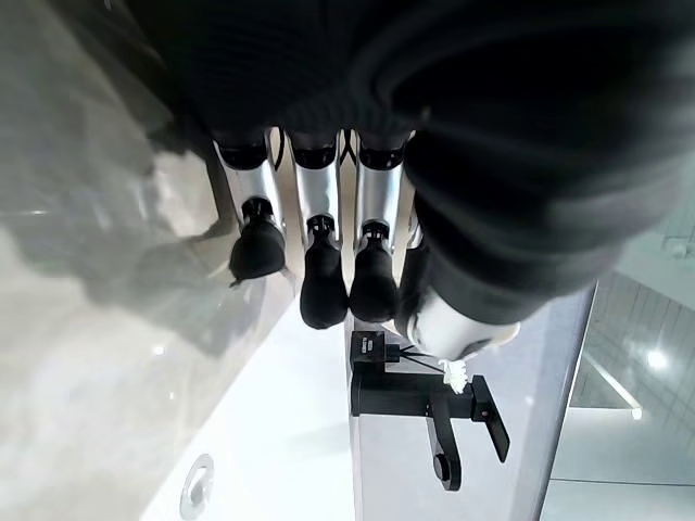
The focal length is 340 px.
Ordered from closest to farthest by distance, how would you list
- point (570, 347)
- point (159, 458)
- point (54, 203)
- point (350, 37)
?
point (350, 37), point (54, 203), point (159, 458), point (570, 347)

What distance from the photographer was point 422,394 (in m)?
0.46

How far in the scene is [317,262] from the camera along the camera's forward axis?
13.9 cm

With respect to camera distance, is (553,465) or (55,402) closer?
(55,402)

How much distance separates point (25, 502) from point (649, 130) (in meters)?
0.14

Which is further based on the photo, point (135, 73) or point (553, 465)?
point (553, 465)

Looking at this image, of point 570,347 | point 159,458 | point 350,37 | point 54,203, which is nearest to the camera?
point 350,37

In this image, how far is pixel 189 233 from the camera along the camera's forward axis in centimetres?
11.8

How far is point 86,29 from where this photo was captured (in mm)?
77

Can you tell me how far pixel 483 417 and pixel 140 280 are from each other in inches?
18.15

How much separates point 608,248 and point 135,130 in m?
0.12

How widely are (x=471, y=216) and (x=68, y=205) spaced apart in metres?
0.09

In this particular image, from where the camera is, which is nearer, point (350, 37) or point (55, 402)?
point (350, 37)

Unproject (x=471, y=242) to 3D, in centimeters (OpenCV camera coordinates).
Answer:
(2.6, -0.9, 7.5)

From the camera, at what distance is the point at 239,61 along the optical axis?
0.06 metres

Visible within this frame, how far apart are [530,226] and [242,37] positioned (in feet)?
0.20

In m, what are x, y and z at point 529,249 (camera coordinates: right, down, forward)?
(0.035, -0.007, 0.066)

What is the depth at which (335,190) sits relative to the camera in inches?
5.14

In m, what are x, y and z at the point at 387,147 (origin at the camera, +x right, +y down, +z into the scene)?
(0.011, -0.044, 0.108)

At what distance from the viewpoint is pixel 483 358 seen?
548mm

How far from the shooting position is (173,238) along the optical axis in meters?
0.11

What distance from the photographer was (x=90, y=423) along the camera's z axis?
90mm

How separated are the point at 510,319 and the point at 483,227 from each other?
4.2cm
